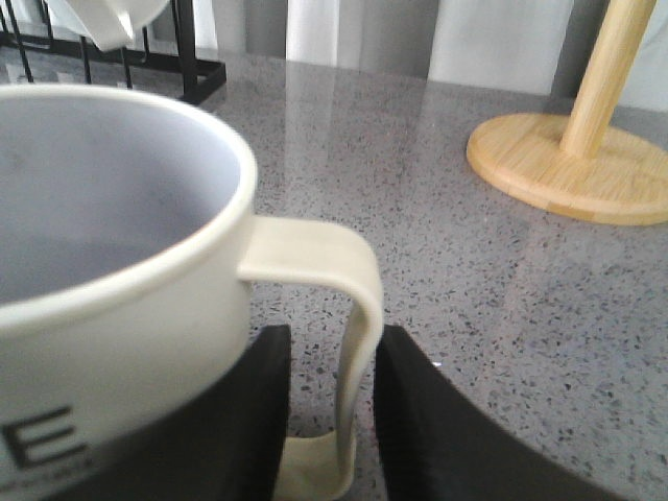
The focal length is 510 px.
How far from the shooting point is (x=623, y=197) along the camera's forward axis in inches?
10.85

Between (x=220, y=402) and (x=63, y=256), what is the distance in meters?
0.07

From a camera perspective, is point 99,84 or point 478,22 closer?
point 99,84

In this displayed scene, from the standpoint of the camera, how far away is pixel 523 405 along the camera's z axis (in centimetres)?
17.0

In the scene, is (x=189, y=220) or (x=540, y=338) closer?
(x=189, y=220)

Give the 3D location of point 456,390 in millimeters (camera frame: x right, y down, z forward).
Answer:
(20, 26, 87)

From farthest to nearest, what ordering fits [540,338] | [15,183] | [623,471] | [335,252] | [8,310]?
[540,338]
[623,471]
[15,183]
[335,252]
[8,310]

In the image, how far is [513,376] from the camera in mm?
180

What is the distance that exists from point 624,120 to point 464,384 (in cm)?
33.4

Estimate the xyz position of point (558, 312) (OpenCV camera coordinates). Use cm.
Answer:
(9.0, 3.0, 21.0)

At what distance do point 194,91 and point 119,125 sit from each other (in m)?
0.27

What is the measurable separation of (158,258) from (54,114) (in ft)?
0.21

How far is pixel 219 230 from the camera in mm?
77

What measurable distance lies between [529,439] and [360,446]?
0.05 m

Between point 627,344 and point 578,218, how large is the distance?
0.308ft

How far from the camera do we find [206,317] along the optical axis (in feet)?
0.27

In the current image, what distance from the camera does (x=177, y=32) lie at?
0.35 m

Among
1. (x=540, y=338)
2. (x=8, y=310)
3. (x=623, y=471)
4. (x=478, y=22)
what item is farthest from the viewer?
(x=478, y=22)

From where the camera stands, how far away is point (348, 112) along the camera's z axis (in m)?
0.39

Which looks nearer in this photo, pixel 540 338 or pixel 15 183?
pixel 15 183

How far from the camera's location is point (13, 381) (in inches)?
2.39

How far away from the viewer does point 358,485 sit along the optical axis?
0.14m

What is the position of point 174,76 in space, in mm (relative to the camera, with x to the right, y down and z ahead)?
(-127, -127, 400)
